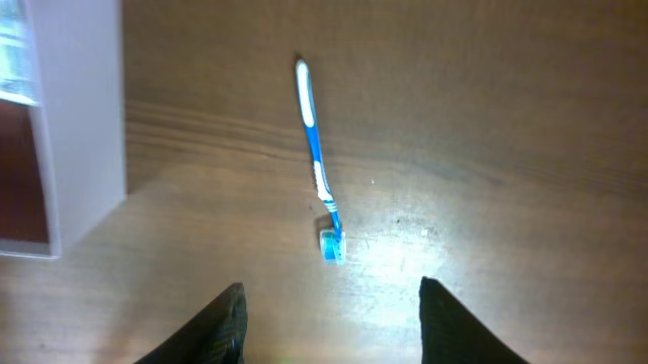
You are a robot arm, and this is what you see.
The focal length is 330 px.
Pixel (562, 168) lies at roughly 31 centimetres from the camera.
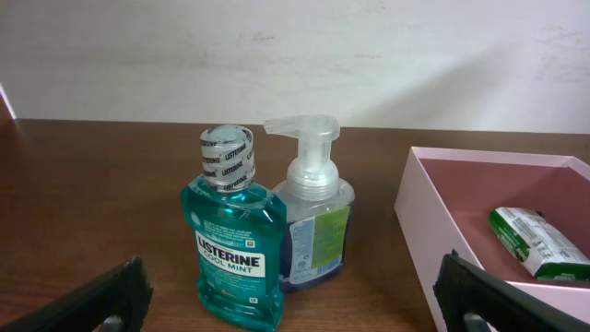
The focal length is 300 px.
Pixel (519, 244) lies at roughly 32 centimetres from the camera.
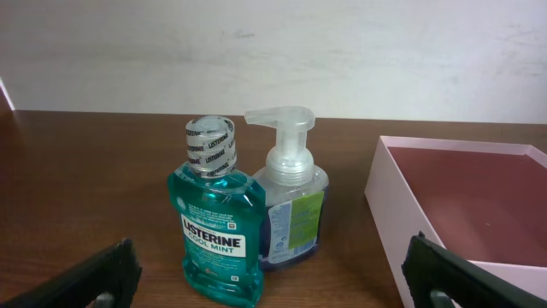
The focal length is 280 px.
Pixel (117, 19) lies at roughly 52 centimetres from the camera.
